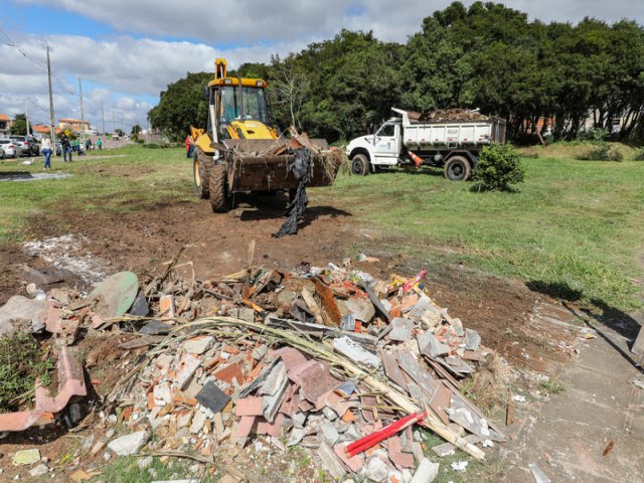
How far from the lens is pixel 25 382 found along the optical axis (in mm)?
3760

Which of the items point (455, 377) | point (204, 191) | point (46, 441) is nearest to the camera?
point (46, 441)

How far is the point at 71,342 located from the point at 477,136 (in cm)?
1441

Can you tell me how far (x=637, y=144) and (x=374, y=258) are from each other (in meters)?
32.8

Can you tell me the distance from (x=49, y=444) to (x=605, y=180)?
18.0 meters

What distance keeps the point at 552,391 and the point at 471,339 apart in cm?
85

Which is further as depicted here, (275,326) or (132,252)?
(132,252)

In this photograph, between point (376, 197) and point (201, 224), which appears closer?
point (201, 224)

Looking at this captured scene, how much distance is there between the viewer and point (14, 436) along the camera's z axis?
3.28 meters

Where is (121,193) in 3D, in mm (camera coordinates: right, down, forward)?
(-6063, -1444, 12594)

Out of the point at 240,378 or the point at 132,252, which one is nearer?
the point at 240,378

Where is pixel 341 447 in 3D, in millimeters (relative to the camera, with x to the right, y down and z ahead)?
(150, 1572, 3186)

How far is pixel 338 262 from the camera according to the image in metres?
6.77

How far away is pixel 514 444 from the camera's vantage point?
3.34 m

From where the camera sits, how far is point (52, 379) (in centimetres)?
384

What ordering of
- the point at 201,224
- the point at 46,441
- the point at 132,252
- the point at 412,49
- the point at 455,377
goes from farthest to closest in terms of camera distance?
the point at 412,49 > the point at 201,224 > the point at 132,252 > the point at 455,377 > the point at 46,441

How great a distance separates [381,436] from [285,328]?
1476mm

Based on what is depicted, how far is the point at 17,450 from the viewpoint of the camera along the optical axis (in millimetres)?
3199

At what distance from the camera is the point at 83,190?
12.8 metres

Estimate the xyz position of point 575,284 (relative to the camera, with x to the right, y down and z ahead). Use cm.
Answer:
(382, 65, 630)

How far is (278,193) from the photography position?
12.8 meters

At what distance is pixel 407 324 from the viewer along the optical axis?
4414mm

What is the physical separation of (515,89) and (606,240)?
70.5ft
